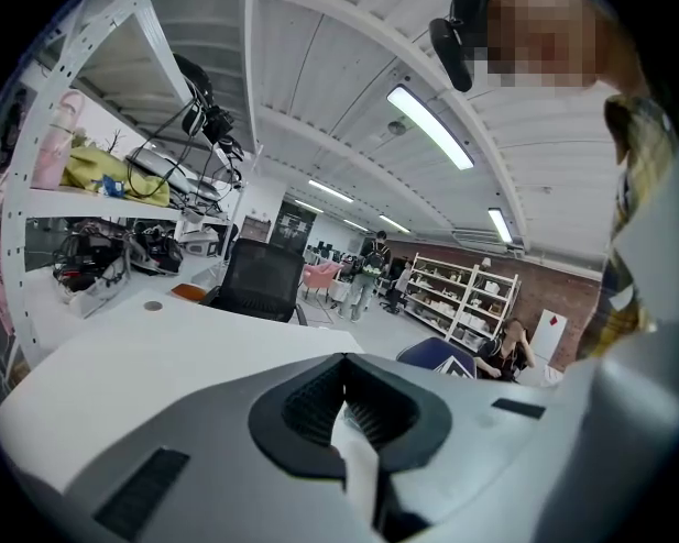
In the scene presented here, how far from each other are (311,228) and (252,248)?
13.730ft

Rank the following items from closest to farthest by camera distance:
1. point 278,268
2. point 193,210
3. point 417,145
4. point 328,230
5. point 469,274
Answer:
point 193,210
point 278,268
point 417,145
point 469,274
point 328,230

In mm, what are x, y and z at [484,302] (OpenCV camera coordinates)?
(3463, 751, 3192)

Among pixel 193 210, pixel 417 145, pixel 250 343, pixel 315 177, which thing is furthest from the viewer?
pixel 315 177

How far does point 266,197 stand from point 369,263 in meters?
3.942

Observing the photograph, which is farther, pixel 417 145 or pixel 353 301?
pixel 353 301

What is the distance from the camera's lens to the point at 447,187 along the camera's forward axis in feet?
8.446

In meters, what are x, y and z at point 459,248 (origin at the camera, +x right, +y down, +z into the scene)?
(3.343, -0.631, 4.035)

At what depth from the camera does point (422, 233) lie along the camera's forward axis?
4.830 m

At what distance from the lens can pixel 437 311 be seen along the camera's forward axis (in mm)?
4051

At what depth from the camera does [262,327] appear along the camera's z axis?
0.510m

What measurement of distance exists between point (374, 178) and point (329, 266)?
85.86 inches

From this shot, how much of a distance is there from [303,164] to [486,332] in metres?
5.886

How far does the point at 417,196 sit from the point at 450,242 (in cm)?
197.4

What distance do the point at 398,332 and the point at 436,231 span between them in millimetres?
3197

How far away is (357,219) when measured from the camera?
5206mm

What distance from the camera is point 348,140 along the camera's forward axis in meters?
2.360

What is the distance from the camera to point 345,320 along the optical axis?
2.905 metres

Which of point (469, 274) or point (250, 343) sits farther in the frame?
point (469, 274)

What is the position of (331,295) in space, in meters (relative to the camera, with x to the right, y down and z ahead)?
(-0.176, 0.542, 3.769)

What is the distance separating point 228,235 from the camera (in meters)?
1.651

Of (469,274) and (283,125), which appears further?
(469,274)

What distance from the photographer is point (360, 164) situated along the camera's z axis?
268.8cm
